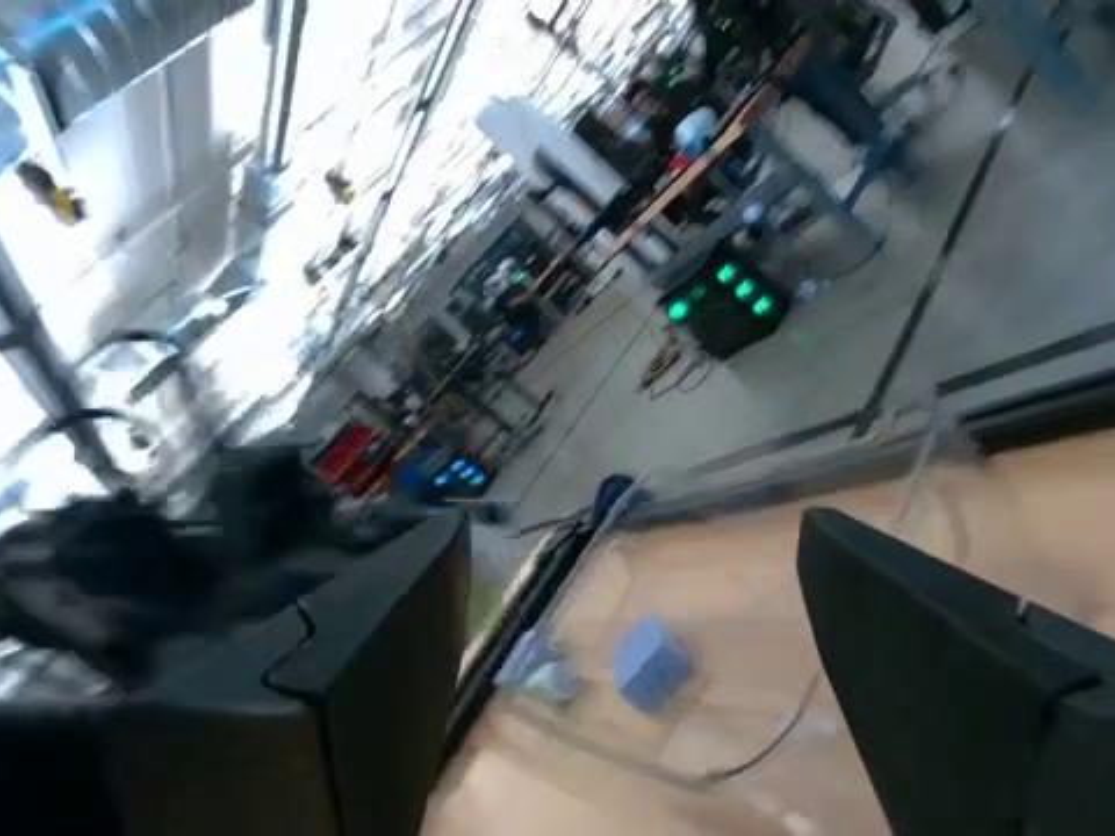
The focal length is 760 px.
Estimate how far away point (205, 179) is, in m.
3.960
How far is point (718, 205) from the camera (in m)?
3.501
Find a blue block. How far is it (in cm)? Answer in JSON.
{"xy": [651, 662], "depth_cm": 50.4}
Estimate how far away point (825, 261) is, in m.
3.491
